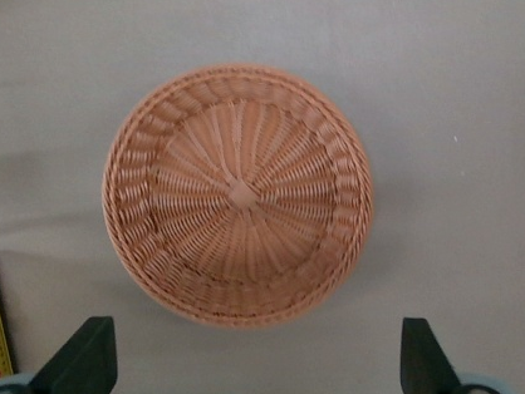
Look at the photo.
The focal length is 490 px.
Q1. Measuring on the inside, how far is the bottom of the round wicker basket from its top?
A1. 4 centimeters

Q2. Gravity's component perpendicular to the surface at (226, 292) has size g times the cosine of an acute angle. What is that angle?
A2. 55°

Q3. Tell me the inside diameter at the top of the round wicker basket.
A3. 27 centimeters

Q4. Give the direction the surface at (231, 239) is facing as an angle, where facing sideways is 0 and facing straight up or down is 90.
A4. 88°

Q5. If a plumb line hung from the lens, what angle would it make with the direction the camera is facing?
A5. 12°

